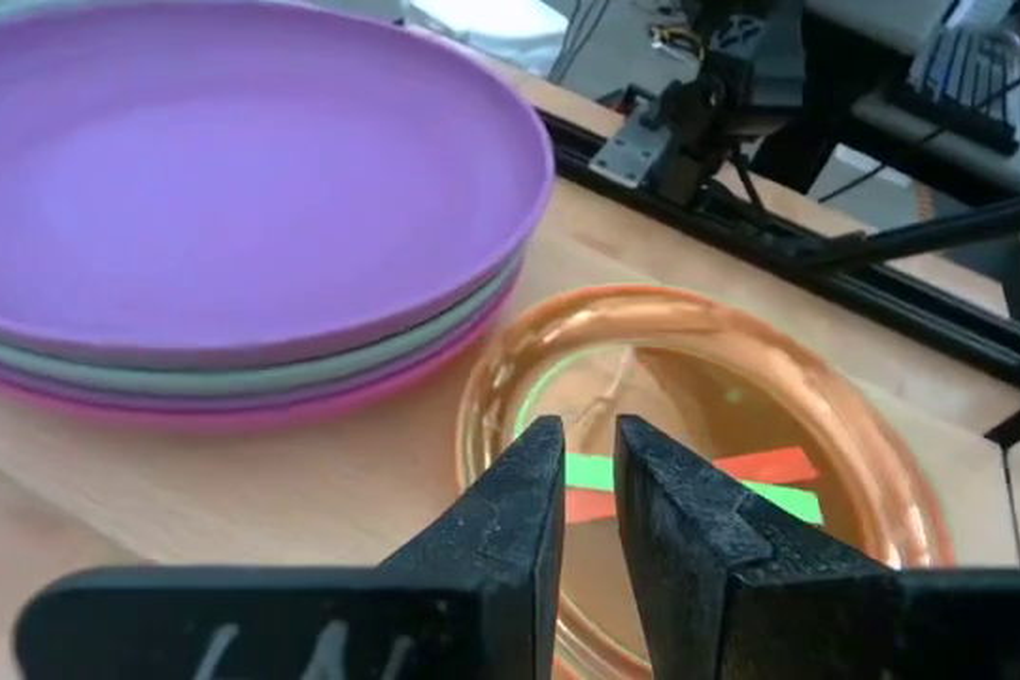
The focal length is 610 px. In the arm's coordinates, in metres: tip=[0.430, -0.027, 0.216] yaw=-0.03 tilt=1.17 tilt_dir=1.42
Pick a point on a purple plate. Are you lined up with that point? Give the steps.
Purple plate: at (242, 176)
Spot straight below the gripper: (496, 621)
Gap right in the picture ~ -0.109 m
Gap up in the picture ~ 0.140 m
Picture right, in the arm's axes = (cos(yaw), sin(yaw)) = (cos(-0.03), sin(-0.03)) = (1.000, -0.030)
Picture up, in the arm's axes = (-sin(yaw), cos(yaw)) = (0.030, 1.000)
Move = gap right * picture right + gap up * picture up = -0.109 * (1.000, -0.030) + 0.140 * (0.030, 1.000) = (-0.105, 0.143) m
Goal = tip + move = (0.430, -0.027) + (-0.105, 0.143) = (0.325, 0.116) m
Length of the move = sqrt((-0.105)**2 + 0.143**2) = 0.177 m
Lined up (within 0.02 m)? 0.177 >= 0.02, so no
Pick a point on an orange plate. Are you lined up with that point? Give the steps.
Orange plate: at (641, 350)
Spot straight below the gripper: (496, 621)
Gap right in the picture ~ 0.051 m
Gap up in the picture ~ 0.108 m
Picture right, in the arm's axes = (cos(yaw), sin(yaw)) = (cos(-0.03), sin(-0.03)) = (1.000, -0.030)
Picture up, in the arm's axes = (-sin(yaw), cos(yaw)) = (0.030, 1.000)
Move = gap right * picture right + gap up * picture up = 0.051 * (1.000, -0.030) + 0.108 * (0.030, 1.000) = (0.054, 0.106) m
Goal = tip + move = (0.430, -0.027) + (0.054, 0.106) = (0.484, 0.079) m
Length of the move = sqrt(0.054**2 + 0.106**2) = 0.119 m
Lined up (within 0.02 m)? 0.119 >= 0.02, so no
